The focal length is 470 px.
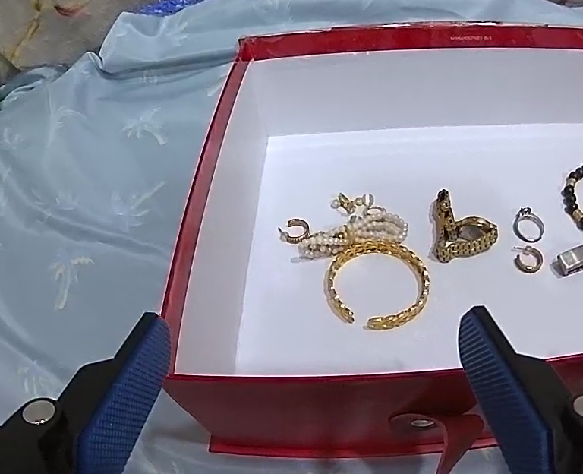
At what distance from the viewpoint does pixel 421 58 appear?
1.003 ft

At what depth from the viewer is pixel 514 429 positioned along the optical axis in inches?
3.12

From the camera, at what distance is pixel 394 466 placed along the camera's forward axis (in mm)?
202

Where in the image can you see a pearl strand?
(357, 224)

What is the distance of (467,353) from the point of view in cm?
10.9

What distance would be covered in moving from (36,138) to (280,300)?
0.304m

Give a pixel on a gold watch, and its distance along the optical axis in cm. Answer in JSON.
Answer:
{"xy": [460, 228], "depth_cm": 27.5}

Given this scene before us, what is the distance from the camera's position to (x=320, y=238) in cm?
28.8

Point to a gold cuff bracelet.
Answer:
[378,285]

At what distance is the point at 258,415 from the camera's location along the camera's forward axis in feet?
0.574

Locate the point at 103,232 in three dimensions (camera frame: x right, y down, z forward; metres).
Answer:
(-0.141, -0.001, 0.332)

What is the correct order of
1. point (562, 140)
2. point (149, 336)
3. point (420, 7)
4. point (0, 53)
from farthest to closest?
point (0, 53), point (420, 7), point (562, 140), point (149, 336)

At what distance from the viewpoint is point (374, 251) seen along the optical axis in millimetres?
285

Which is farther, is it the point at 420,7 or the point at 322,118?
the point at 420,7

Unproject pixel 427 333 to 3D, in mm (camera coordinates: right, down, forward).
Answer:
(74, 54, 246)

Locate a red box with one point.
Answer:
[471, 383]

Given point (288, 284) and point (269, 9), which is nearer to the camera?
point (288, 284)

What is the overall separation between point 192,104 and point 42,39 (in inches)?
9.57

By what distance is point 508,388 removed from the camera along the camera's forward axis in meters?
0.085

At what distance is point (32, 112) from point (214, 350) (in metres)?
0.374

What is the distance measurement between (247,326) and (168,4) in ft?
1.166
